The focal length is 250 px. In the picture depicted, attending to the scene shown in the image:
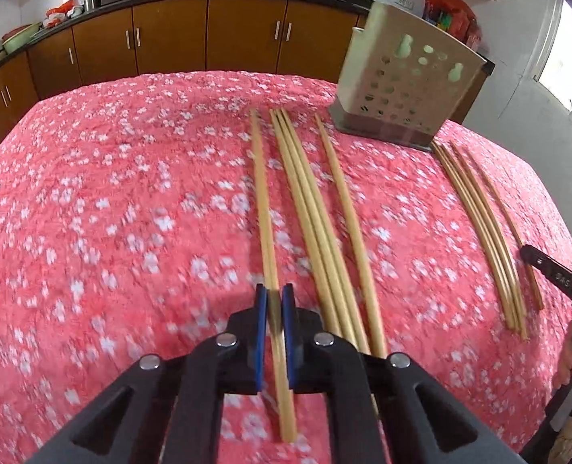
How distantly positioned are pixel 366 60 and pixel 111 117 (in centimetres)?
26.0

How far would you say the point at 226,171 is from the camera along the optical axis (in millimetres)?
174

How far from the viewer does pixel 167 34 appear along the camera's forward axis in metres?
0.806

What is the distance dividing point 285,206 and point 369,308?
85mm

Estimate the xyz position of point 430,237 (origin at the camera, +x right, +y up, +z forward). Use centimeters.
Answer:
(11.6, -0.4, 17.5)

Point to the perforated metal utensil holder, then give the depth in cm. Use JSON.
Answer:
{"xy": [408, 78], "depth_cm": 17.8}

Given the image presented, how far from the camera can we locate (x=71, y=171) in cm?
14.8

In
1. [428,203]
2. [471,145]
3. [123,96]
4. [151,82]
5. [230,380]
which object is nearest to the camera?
[230,380]

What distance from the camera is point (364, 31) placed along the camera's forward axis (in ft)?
0.506

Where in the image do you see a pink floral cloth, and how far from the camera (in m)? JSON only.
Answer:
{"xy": [114, 211], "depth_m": 0.138}

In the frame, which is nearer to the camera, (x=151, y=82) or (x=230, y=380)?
(x=230, y=380)

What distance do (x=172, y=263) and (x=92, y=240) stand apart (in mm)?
61

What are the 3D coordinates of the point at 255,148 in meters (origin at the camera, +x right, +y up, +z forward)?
(-0.024, 0.068, 0.192)

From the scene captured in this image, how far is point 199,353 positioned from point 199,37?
1335 millimetres

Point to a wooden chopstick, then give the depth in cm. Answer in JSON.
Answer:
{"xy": [264, 195], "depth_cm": 16.5}

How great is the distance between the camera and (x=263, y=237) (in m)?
0.147

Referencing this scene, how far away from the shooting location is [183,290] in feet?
0.396

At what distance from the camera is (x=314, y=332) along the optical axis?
8.6cm

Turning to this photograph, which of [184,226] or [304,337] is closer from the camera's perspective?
[304,337]

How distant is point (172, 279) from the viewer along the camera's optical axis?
0.402ft
